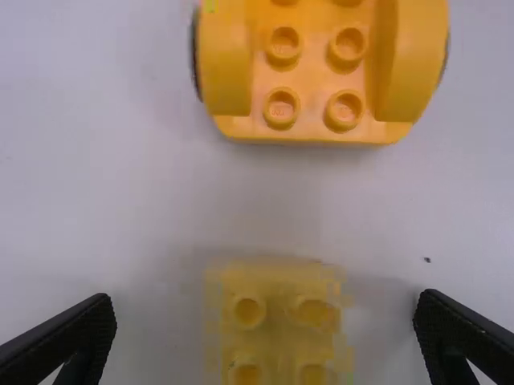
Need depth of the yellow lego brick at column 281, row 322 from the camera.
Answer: 8.1 centimeters
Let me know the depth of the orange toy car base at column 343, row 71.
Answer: 7.8 centimeters
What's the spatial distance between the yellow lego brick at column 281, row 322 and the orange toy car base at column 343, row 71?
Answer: 6.6 centimeters
